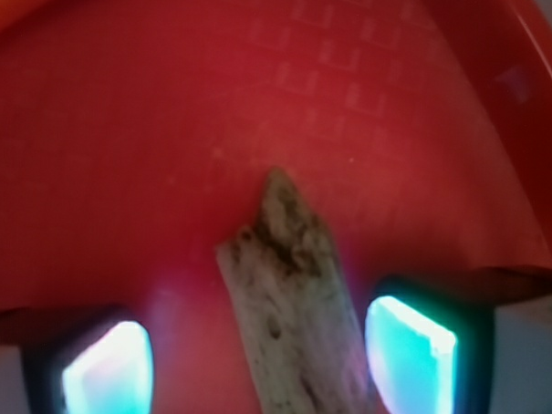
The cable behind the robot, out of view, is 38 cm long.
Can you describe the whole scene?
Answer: A pale, weathered piece that looks like wood or bone, with dark marks and a jagged, pointed end, lies on a red textured surface with a raised rim. Two gripper fingers with glowing bluish-white pads reach in from the bottom corners, one on each side of it. A bit of something orange shows in the top left corner.
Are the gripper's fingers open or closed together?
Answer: Open
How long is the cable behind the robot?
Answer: 38 cm
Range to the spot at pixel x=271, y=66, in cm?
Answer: 8.9 cm
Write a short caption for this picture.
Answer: A gripper reaches for a rough, pale fragment on a red surface.
